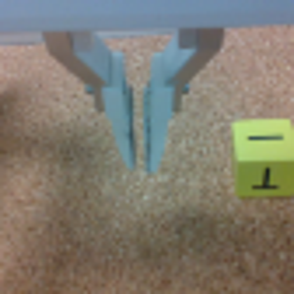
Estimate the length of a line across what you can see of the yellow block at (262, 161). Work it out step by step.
Real size ≈ 4.3 cm
Opposite edges: (262, 120), (262, 194)
Apparent size = 194 - 120 = 74 px
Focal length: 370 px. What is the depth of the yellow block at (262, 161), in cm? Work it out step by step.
Depth = focal length * real size / apparent size = 370 * 4.3 / 74 = 21.5 cm
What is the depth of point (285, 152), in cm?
20.2
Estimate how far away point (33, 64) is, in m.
0.354
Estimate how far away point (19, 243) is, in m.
0.220
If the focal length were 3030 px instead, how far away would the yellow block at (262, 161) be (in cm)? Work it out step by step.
Depth = focal length * real size / apparent size = 3030 * 4.3 / 74 = 176.1 cm
